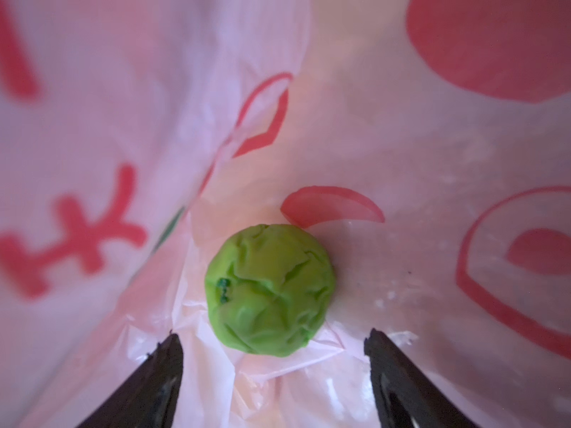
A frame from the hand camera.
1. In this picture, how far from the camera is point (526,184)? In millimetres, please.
82 millimetres
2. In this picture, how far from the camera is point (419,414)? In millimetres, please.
67 millimetres
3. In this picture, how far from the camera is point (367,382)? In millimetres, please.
127 millimetres
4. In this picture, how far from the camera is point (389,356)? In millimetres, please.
83 millimetres
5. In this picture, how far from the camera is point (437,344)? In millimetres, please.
102 millimetres
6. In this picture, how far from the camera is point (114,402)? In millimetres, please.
63 millimetres
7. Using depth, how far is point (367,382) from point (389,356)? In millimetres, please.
58 millimetres
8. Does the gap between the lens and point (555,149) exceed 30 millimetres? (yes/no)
yes
